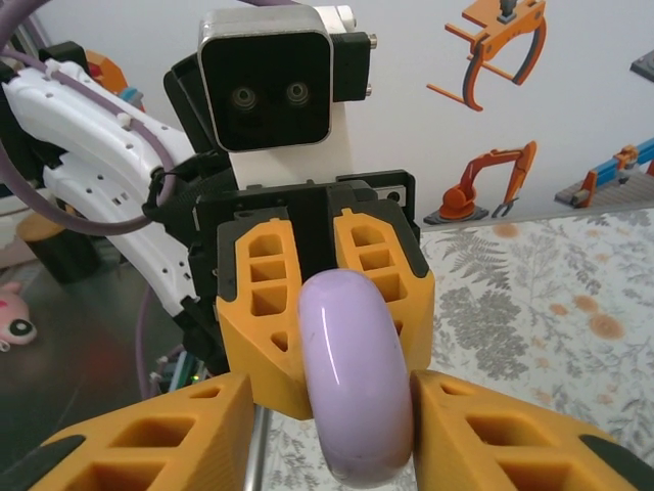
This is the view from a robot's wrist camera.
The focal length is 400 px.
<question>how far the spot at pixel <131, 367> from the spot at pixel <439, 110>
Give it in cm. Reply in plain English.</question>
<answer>The real-world distance between the spot at pixel <131, 367> and the spot at pixel <439, 110> is approximately 60.4 centimeters.</answer>
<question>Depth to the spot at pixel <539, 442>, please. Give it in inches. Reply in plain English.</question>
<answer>The spot at pixel <539, 442> lies at roughly 2.5 inches from the camera.</answer>
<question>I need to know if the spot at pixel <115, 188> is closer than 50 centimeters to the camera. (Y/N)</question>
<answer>Y</answer>
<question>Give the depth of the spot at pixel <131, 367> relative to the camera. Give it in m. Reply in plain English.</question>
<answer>The spot at pixel <131, 367> lies at roughly 0.562 meters from the camera.</answer>
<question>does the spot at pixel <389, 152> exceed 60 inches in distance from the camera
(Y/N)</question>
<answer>N</answer>
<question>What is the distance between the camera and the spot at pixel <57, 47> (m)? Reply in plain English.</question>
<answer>The distance from the camera to the spot at pixel <57, 47> is 0.360 meters.</answer>
